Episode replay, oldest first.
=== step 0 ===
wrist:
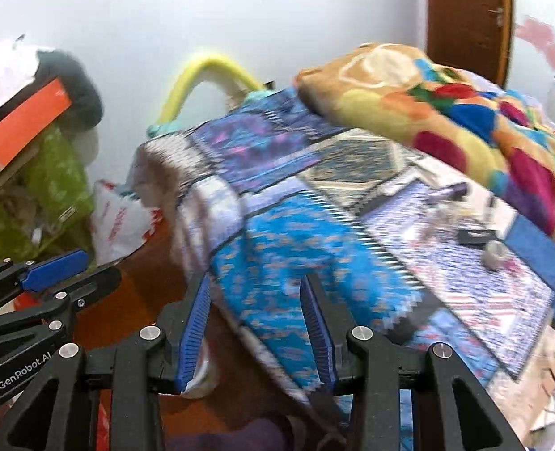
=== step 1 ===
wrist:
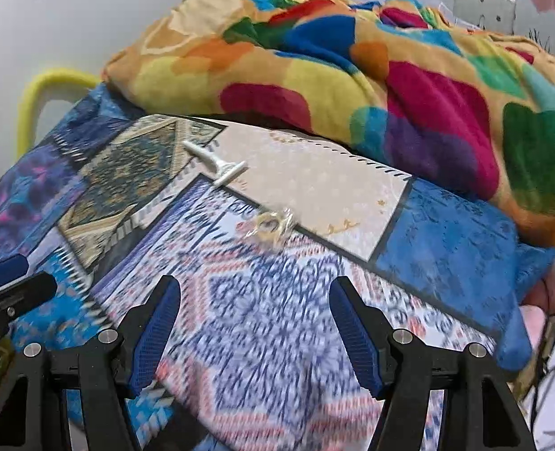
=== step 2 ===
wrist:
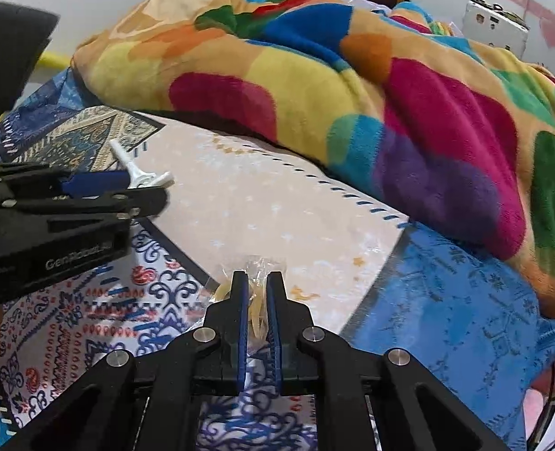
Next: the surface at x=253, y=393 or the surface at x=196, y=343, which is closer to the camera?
The surface at x=196, y=343.
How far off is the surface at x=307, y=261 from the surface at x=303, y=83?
17.3 centimeters.
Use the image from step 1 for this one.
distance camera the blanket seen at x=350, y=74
31.3 centimeters.
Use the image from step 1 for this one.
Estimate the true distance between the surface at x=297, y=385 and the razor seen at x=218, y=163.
22.2 centimeters.
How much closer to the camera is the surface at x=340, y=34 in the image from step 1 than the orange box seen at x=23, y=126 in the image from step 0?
6.7 centimeters.
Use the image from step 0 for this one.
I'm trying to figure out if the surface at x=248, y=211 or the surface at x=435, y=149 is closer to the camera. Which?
The surface at x=248, y=211.
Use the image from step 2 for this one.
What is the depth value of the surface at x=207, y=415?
10.4 centimeters.
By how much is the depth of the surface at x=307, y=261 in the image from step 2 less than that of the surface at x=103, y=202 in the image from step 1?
14.0 centimeters.
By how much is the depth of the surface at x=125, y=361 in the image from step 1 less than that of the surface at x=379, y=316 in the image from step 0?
23.2 centimeters.
